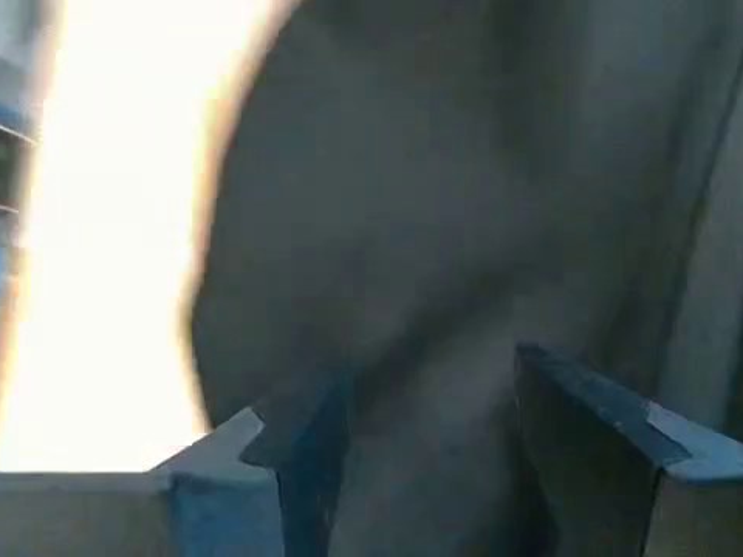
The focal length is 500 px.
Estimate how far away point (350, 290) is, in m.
0.23
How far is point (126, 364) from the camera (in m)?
0.26
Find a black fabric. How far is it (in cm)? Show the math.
Position in the image: (471, 160)
Opposite edges: (222, 181), (670, 314)
Size in pixels = √((670 - 222)² + (314 - 181)²) = 467 px
Actual size ≈ 21.5 cm
Depth = focal length × actual size / size in pixels = 500 × 21.5 / 467 = 23.0 cm
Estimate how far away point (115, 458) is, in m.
0.26
